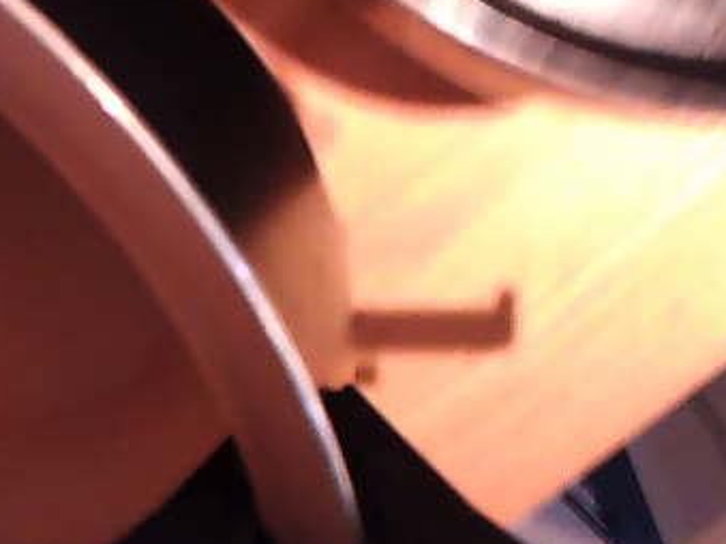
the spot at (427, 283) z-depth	32.0 cm
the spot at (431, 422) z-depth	33.4 cm
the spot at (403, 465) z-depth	10.8 cm
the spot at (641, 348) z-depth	32.7 cm
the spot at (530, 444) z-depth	33.6 cm
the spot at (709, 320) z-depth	32.5 cm
